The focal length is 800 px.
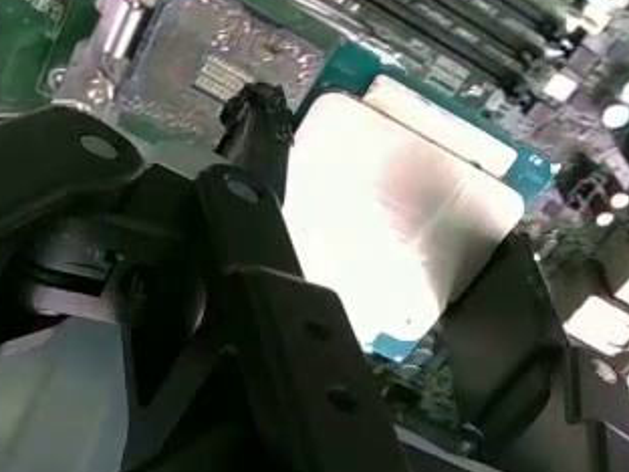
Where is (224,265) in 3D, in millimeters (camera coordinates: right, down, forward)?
(-11, 4, 96)

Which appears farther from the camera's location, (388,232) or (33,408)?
(33,408)

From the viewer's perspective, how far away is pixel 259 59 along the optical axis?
257mm

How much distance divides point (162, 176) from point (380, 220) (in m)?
0.047

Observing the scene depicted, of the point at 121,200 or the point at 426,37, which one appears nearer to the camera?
the point at 121,200

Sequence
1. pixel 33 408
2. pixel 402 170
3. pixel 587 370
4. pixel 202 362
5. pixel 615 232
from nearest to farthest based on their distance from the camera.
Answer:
pixel 202 362, pixel 587 370, pixel 402 170, pixel 33 408, pixel 615 232

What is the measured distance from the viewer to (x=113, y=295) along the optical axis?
0.109 metres

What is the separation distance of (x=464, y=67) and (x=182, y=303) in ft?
0.566

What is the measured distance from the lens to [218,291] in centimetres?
9.6

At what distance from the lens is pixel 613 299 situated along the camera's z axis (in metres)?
0.269

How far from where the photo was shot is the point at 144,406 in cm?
10.7

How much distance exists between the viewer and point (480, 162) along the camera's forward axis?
0.145 m

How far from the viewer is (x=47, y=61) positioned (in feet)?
0.864

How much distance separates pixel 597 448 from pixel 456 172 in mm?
60

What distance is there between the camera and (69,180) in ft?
0.325

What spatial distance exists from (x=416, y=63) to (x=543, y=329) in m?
0.145

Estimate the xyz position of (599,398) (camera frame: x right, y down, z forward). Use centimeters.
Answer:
(4.1, 2.4, 11.4)

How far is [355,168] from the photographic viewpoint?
0.144m

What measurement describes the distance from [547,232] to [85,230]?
0.215 meters

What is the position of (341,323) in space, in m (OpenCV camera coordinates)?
(0.003, 0.010, 0.092)

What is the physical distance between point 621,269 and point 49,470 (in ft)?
0.635

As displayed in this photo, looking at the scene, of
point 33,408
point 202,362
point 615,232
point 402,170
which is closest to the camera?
point 202,362

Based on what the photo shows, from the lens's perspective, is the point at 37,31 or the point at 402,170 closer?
the point at 402,170
